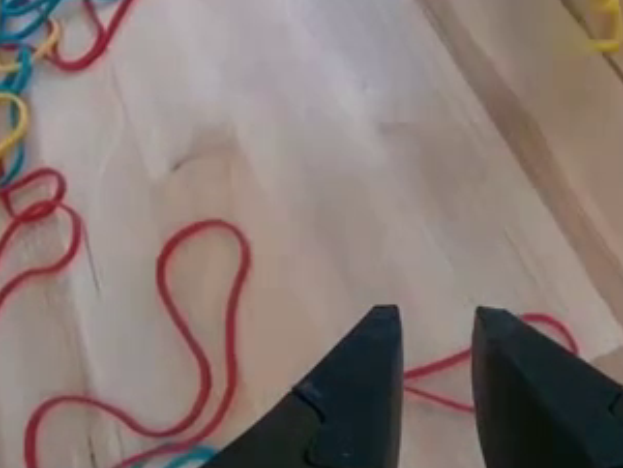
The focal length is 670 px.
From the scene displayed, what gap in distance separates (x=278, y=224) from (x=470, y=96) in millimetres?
85

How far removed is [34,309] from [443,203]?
0.175 meters

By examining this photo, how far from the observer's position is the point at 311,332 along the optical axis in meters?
0.235

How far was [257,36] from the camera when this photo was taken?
290 mm

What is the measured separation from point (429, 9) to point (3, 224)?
0.680 ft

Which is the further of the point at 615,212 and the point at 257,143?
the point at 257,143

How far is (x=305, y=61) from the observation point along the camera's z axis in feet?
0.900

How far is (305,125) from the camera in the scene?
0.264 m

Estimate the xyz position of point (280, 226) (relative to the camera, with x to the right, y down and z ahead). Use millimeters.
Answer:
(-11, -3, 254)

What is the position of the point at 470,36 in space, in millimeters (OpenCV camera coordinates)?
(60, -74, 246)

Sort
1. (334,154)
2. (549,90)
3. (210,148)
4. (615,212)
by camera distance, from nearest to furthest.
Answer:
(615,212)
(549,90)
(334,154)
(210,148)

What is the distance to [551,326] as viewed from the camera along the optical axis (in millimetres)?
202

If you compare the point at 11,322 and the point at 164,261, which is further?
the point at 11,322

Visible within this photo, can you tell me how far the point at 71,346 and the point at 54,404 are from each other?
22mm

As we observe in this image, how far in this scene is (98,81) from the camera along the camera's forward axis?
320mm

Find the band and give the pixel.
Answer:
[609,15]

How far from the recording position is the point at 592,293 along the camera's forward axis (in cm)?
19.9

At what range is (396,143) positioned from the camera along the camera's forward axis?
24.5cm
